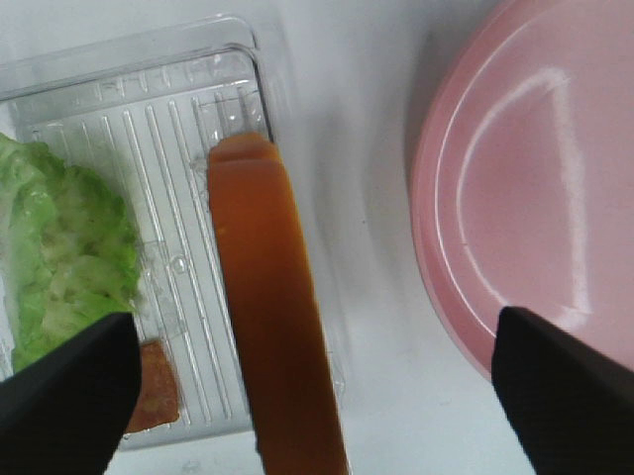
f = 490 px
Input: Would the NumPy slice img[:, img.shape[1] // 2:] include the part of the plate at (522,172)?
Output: Yes
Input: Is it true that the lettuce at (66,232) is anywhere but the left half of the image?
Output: No
